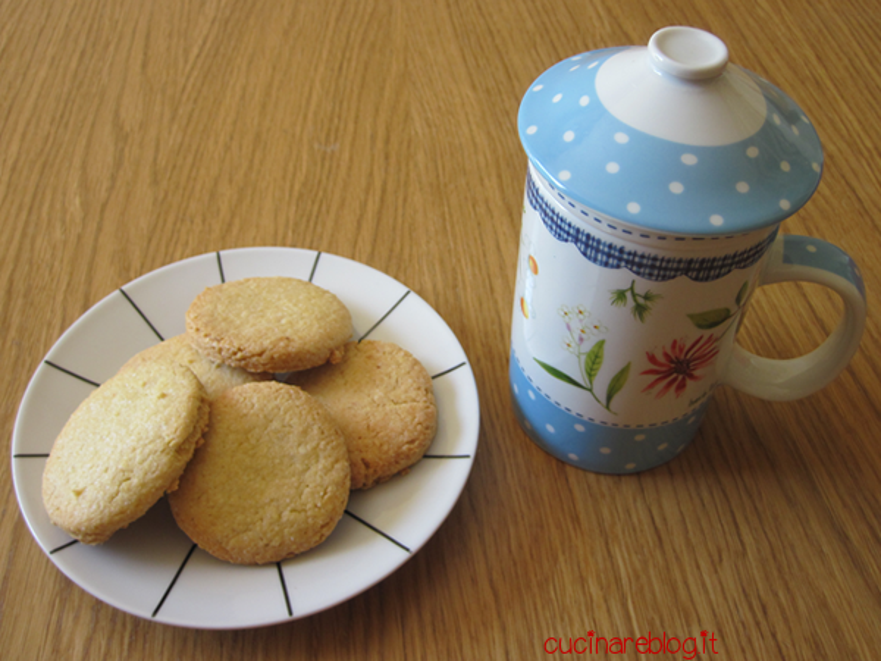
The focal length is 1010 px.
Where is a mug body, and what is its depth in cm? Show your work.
Position in the image: (621, 331)
Endpoints: (592, 469), (642, 228)
Size in pixels = √((642 - 592)² + (469 - 228)²) = 246 px
True size ≈ 8.0 cm
Distance from the camera = focal length × true size / size in pixels = 1010 × 8.0 / 246 = 32.8 cm
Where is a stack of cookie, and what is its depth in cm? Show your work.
Position in the image: (243, 425)
Endpoints: (43, 486), (425, 372)
Size in pixels = √((425 - 43)² + (486 - 372)²) = 399 px
True size ≈ 13.8 cm
Distance from the camera = focal length × true size / size in pixels = 1010 × 13.8 / 399 = 34.9 cm
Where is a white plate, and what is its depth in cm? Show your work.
Position in the image: (157, 544)
Endpoints: (16, 491), (479, 416)
Size in pixels = √((479 - 16)² + (491 - 416)²) = 469 px
True size ≈ 16.6 cm
Distance from the camera = focal length × true size / size in pixels = 1010 × 16.6 / 469 = 35.7 cm
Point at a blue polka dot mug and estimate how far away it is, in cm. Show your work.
Position in the image: (660, 247)
Endpoints: (624, 472), (695, 31)
Size in pixels = √((695 - 624)² + (472 - 31)²) = 447 px
True size ≈ 13.5 cm
Distance from the camera = focal length × true size / size in pixels = 1010 × 13.5 / 447 = 30.5 cm
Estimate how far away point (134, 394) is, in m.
0.354
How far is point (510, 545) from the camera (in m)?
0.366
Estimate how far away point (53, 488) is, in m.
0.342
